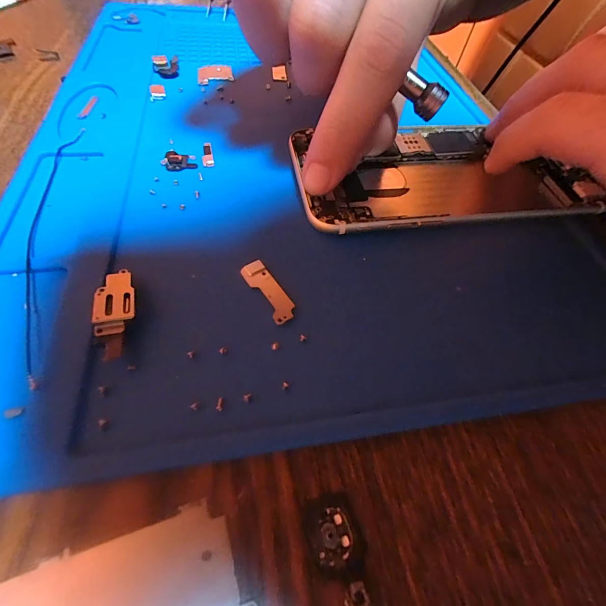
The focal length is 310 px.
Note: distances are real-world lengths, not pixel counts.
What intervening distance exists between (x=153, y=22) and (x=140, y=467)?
29.0cm

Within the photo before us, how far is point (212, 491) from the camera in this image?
0.242 ft

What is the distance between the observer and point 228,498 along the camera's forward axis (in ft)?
0.24

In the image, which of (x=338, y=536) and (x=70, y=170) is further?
(x=70, y=170)

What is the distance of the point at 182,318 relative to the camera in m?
0.10

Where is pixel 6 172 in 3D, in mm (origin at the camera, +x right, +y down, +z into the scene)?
(-122, -54, 129)

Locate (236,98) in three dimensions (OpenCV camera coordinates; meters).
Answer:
(-0.037, -0.113, 0.173)

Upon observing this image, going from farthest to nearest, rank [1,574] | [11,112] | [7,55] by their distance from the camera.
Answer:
[7,55] → [11,112] → [1,574]

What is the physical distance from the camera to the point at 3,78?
17.0cm

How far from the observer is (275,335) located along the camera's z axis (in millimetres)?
95

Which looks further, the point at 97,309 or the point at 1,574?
the point at 97,309

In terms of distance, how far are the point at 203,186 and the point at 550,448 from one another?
14.8cm

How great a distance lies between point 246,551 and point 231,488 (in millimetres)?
13

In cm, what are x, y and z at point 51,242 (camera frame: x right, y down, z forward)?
(-8.7, -2.1, 10.9)

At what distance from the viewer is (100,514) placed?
2.72 inches

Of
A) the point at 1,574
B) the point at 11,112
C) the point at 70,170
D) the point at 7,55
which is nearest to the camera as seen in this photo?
the point at 1,574

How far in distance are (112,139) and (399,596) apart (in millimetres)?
191

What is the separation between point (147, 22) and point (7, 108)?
5.12 inches

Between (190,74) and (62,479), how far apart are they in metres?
0.21

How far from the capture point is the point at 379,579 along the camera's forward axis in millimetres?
68

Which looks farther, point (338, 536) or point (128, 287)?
point (128, 287)

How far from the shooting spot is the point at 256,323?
0.10 m

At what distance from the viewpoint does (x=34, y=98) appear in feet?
0.53
